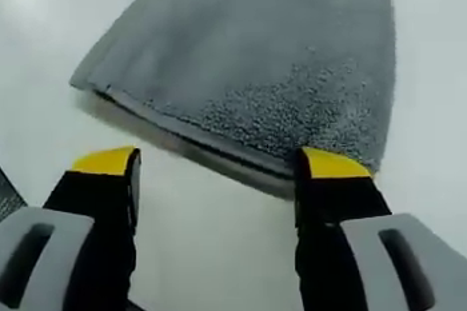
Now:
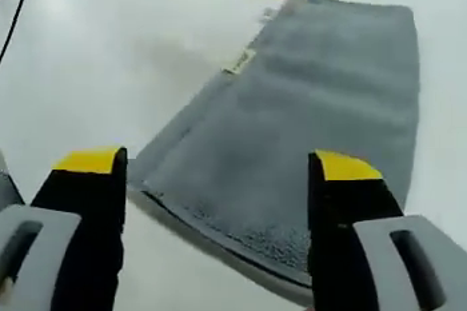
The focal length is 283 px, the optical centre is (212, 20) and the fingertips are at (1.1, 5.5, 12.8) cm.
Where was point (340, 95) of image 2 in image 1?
out of view
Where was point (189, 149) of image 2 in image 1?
[139, 38]
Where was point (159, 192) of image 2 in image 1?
[105, 86]
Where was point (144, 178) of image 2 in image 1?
[90, 75]
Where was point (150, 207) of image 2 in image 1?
[96, 106]
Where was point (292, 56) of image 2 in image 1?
out of view
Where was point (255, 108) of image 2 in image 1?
out of view
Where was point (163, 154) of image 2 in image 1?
[111, 47]
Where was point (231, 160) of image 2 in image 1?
[183, 41]
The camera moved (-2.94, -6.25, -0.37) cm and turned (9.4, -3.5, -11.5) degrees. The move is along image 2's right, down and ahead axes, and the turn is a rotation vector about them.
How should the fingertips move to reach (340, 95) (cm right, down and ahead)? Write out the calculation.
Match in image 1: out of view, so can't triangulate
Depth: about 22.7 cm
Right of the camera: about 11.5 cm
Down from the camera: about 6.6 cm
Offset = (right, down, depth) - fingertips = (11.5, 6.6, 22.7) - (1.1, 5.5, 12.8) = (10.4, 1.1, 9.9) cm
If I closed now, would that point be between the fingertips? no
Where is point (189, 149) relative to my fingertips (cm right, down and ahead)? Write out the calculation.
Match in image 1: (139, 38)
Lens distortion: too large to triangulate
Depth: about 20.0 cm
Right of the camera: about -1.7 cm
Down from the camera: about 9.8 cm
Offset = (right, down, depth) - fingertips = (-1.7, 9.8, 20.0) - (1.1, 5.5, 12.8) = (-2.8, 4.3, 7.2) cm
If I closed now, would that point be between the fingertips? no
